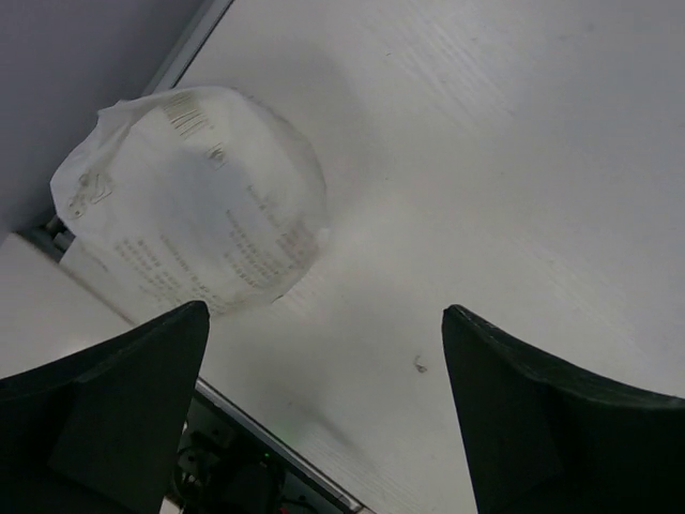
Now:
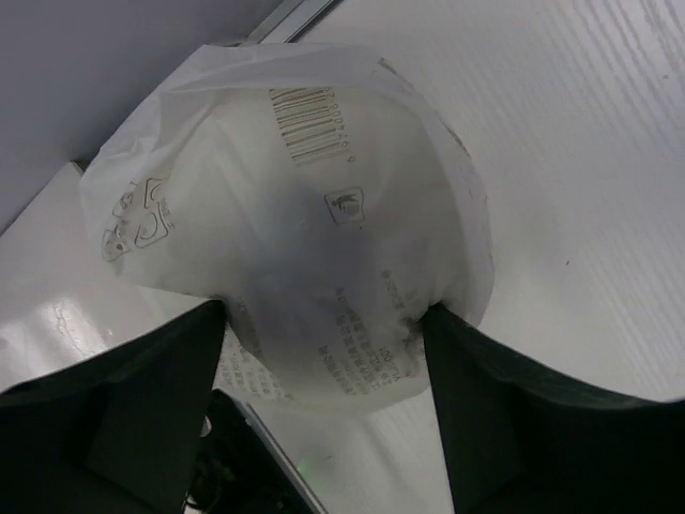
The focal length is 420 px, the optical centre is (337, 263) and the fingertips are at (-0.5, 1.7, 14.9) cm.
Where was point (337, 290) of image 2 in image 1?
[226, 211]
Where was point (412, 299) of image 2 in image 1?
[269, 201]
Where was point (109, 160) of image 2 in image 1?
[72, 161]
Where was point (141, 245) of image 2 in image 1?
[95, 202]
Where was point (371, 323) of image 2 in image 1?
[250, 230]
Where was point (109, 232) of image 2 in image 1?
[72, 199]
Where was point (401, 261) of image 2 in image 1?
[255, 178]
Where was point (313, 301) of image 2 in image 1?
[211, 216]
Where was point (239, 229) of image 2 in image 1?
[154, 183]
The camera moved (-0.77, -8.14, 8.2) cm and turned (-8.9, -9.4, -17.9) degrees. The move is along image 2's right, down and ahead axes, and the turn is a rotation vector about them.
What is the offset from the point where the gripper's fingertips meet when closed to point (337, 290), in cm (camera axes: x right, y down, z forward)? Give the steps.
Match in image 1: (226, 211)
Lens distortion: small
Corrected for the turn = (226, 211) rotated by (8.9, 9.4, 17.9) degrees = (325, 124)
Shift in y = 124 - 290 = -166 px
Pixels from centre = 124 - 263 = -139 px
Depth = (focal length * move down - pixels from centre * move ahead) / shift = (420 * (-8.14) - (-139) * 8.2) / (-166) = (-3418.8 - (-1139.8)) / (-166) = -2279 / (-166) = 13.7 cm
Right of the camera = (x - centre x) * depth / focal length = (337 - 337) * 13.7 / 420 = 0.0 cm
Down from the camera = (y - centre y) * depth / focal length = (290 - 263) * 13.7 / 420 = 0.9 cm
Offset = (right, down, depth) - fingertips = (0.0, 0.9, 13.7) - (-0.5, 1.7, 14.9) = (0.5, -0.8, -1.2) cm
Would closing now pinch that exact spot? maybe
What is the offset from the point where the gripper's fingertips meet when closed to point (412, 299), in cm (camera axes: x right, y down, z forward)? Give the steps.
Match in image 1: (269, 201)
Lens distortion: small
Corrected for the turn = (269, 201) rotated by (8.9, 9.4, 17.9) degrees = (370, 126)
Shift in y = 126 - 299 = -173 px
Pixels from centre = 126 - 263 = -137 px
Depth = (focal length * move down - pixels from centre * move ahead) / shift = (420 * (-8.14) - (-137) * 8.2) / (-173) = (-3418.8 - (-1123.4)) / (-173) = -2295.4 / (-173) = 13.3 cm
Right of the camera = (x - centre x) * depth / focal length = (412 - 337) * 13.3 / 420 = 2.4 cm
Down from the camera = (y - centre y) * depth / focal length = (299 - 263) * 13.3 / 420 = 1.1 cm
Offset = (right, down, depth) - fingertips = (2.4, 1.1, 13.3) - (-0.5, 1.7, 14.9) = (2.9, -0.6, -1.6) cm
Would closing now pinch that exact spot? maybe
